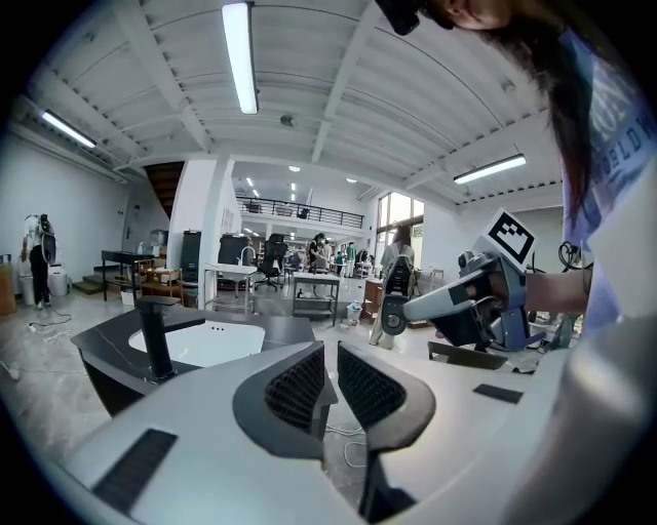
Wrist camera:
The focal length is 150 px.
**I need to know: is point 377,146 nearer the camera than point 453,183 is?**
Yep

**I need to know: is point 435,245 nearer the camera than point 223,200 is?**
Nope

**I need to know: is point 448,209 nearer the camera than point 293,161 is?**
Nope

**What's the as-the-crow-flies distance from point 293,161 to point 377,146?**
1.40m or so.

